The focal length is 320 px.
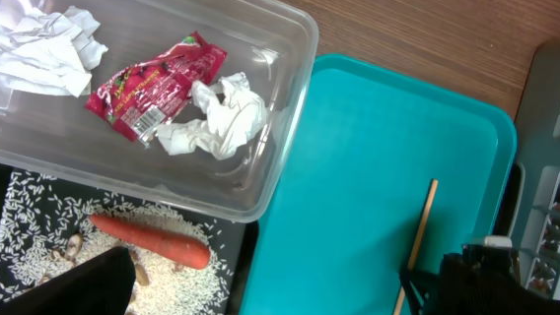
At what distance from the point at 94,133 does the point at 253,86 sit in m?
0.175

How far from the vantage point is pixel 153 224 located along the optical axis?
13.97 inches

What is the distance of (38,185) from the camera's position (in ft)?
1.096

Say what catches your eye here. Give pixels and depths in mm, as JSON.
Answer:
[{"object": "red wrapper", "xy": [153, 90], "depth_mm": 326}]

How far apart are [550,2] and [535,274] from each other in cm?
35.3

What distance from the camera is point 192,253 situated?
1.111 feet

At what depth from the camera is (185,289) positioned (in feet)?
1.201

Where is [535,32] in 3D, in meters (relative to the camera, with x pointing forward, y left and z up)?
(0.414, -0.343, 0.167)

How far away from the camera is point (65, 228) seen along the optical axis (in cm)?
34.1

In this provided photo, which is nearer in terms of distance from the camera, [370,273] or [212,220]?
[212,220]

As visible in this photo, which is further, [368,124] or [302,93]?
[368,124]

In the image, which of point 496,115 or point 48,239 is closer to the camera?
point 48,239

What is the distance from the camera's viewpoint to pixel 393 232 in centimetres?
40.4

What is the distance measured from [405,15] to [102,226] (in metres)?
0.423

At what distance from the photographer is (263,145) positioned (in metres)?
0.361

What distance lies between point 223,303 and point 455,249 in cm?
30.5

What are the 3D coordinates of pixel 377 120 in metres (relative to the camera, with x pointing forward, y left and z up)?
(0.388, -0.119, 0.045)

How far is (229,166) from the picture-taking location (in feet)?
1.190
